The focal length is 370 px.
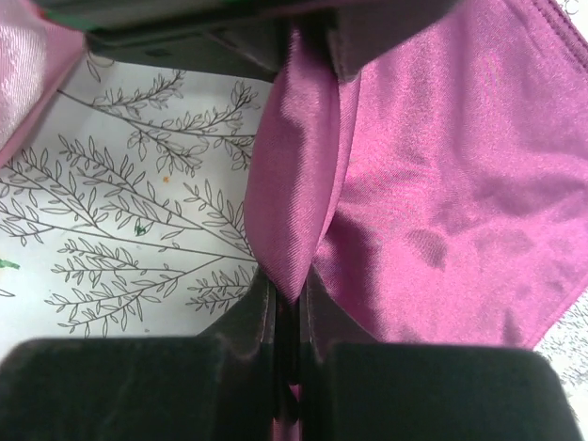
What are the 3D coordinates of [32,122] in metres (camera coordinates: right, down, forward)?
(-0.083, -0.031, 0.116)

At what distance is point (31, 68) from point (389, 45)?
10.4 centimetres

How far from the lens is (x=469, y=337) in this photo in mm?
181

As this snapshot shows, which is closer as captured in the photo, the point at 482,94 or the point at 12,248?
the point at 12,248

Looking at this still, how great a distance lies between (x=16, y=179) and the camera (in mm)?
128

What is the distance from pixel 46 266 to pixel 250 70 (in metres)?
0.107

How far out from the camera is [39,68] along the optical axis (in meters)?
0.110

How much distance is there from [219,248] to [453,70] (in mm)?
121

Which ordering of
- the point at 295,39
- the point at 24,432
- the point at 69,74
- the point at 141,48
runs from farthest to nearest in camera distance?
the point at 69,74 → the point at 295,39 → the point at 141,48 → the point at 24,432

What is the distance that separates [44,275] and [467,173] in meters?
0.177

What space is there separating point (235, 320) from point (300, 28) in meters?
0.076

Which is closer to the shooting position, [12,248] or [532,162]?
[12,248]

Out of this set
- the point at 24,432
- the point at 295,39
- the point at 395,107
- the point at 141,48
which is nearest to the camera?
the point at 24,432

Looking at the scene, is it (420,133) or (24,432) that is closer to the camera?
(24,432)

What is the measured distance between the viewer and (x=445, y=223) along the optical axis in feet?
0.545

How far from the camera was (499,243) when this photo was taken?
0.573 ft

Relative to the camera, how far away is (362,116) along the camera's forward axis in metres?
0.148

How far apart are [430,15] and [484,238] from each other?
0.450 ft

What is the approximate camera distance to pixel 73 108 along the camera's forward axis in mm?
127

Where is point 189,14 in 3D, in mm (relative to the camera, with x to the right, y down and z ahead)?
(-15, -29, 52)

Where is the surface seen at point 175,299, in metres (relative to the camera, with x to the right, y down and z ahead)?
(-0.048, 0.032, 0.148)

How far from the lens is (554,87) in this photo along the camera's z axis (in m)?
0.164

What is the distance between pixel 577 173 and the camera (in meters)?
0.176
